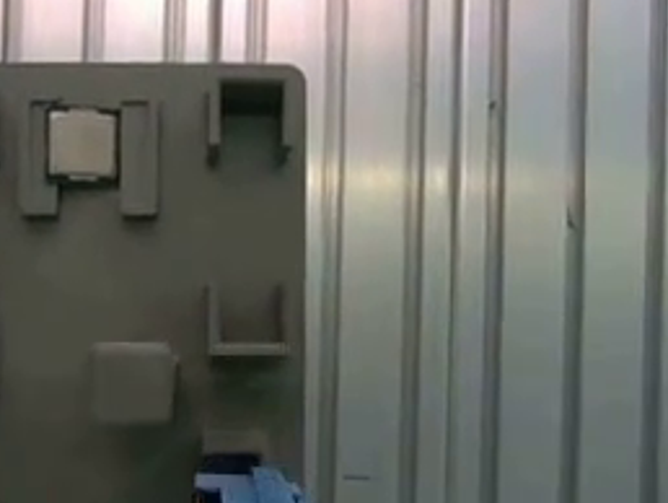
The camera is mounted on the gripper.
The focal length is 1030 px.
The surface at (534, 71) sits 529mm from the camera.
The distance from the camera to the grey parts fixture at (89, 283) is 481mm.
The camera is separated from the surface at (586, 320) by 521mm.
